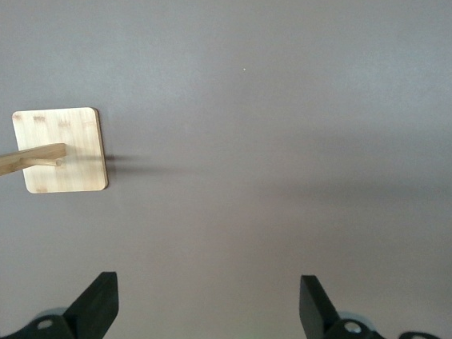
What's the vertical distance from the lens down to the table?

0.591 metres

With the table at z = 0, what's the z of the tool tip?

0.445 metres

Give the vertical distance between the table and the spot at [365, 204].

0.000 metres

